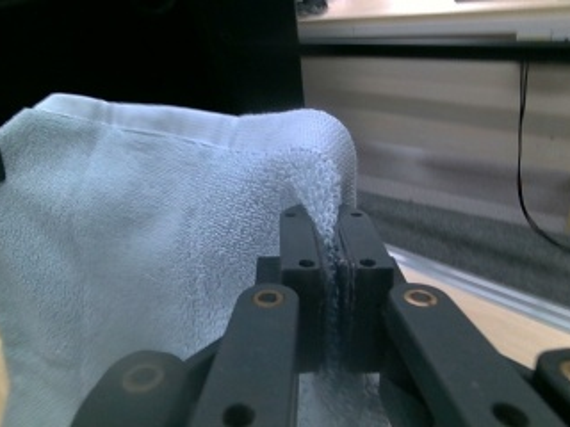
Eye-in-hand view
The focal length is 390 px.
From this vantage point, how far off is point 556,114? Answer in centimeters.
116.2
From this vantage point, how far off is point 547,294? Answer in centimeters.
115.9
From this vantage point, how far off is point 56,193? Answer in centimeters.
23.8
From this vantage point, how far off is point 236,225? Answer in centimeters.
16.4
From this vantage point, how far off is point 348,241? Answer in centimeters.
9.0
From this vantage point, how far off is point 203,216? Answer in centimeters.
17.6
